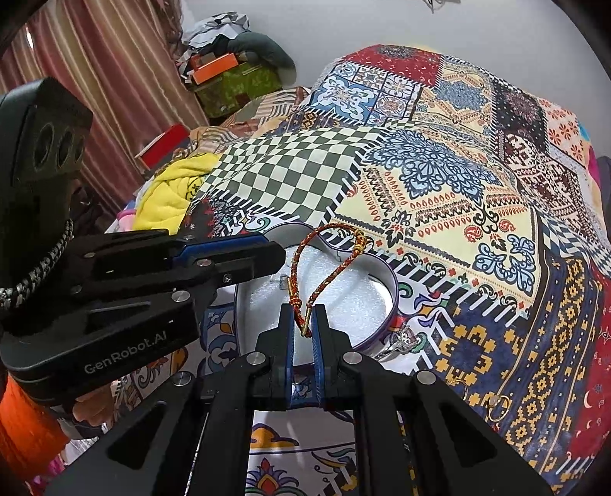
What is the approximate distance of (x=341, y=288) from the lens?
143mm

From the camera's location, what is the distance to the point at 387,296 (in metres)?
0.13

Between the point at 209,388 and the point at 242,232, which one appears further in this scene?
the point at 242,232

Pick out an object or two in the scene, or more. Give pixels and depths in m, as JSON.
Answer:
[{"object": "white-lined box", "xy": [344, 299], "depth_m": 0.138}]

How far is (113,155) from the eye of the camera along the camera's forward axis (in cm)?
112.4

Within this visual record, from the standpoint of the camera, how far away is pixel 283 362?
75mm

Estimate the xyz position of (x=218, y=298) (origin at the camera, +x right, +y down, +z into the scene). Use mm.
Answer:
(-70, 41, 181)

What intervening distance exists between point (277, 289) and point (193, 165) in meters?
0.40

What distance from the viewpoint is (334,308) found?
13.5 cm

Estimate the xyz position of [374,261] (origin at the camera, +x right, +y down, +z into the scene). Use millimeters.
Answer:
(41, 8, 139)

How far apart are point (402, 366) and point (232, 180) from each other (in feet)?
0.76

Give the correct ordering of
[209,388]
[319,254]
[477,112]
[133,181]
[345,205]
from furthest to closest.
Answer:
[133,181], [477,112], [345,205], [319,254], [209,388]

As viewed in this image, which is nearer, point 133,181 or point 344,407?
point 344,407

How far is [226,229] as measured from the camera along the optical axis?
0.718 ft

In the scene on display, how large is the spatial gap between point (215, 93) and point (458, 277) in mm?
1661

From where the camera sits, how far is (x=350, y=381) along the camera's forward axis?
0.228 feet

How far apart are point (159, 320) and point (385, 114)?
1.627ft

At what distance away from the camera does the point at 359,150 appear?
20.1 cm
